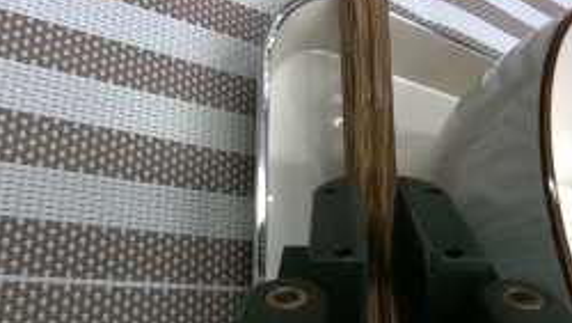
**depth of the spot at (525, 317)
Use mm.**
62 millimeters

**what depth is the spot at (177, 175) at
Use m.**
0.119 meters

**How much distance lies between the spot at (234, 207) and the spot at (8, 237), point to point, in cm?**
4.8 centimeters

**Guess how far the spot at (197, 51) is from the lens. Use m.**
0.133 meters

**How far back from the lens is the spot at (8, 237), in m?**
0.100 meters

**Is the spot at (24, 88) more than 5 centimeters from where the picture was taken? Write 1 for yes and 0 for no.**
1

